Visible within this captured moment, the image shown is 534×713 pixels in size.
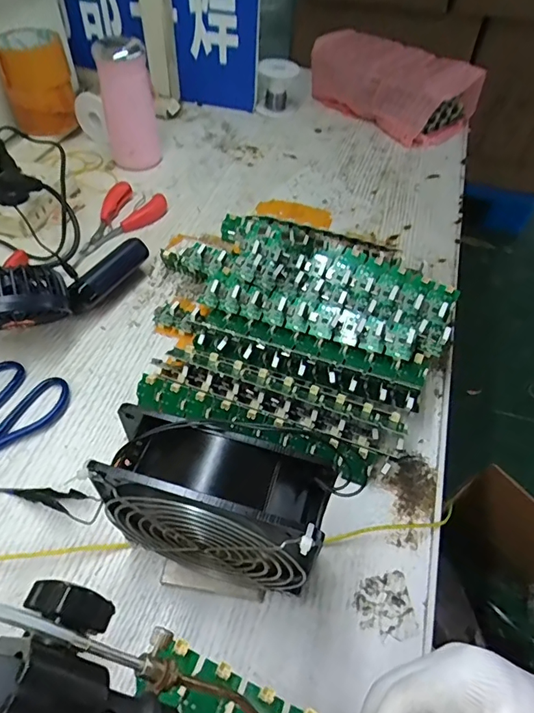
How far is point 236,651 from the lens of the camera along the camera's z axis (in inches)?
11.41

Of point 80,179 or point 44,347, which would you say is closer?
point 44,347

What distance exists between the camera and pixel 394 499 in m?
0.36

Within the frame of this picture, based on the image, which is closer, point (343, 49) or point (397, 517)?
point (397, 517)

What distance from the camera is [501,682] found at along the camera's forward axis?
21.8 centimetres

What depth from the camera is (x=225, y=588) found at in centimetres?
30.6

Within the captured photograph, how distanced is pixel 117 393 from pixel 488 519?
701 mm

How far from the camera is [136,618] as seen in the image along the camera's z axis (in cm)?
30.0

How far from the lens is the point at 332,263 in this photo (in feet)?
1.42

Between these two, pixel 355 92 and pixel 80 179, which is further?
pixel 355 92

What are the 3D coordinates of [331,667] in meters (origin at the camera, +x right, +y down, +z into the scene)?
(0.039, 0.189, 0.290)

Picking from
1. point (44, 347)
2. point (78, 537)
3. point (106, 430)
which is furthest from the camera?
point (44, 347)

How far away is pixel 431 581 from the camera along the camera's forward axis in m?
0.32

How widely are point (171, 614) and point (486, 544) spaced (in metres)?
0.73

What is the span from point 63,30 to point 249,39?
0.918 ft

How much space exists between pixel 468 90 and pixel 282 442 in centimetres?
56.5

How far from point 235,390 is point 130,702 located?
234mm

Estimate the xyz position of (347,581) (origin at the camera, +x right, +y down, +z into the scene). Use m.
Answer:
(0.053, 0.150, 0.317)

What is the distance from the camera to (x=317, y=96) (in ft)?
2.48

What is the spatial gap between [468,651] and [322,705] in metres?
0.10

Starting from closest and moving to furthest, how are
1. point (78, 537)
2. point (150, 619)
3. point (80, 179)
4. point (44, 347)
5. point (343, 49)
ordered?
point (150, 619) < point (78, 537) < point (44, 347) < point (80, 179) < point (343, 49)

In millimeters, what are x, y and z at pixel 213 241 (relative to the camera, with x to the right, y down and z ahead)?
(-60, -128, 534)

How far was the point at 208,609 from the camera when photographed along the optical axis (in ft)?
1.00
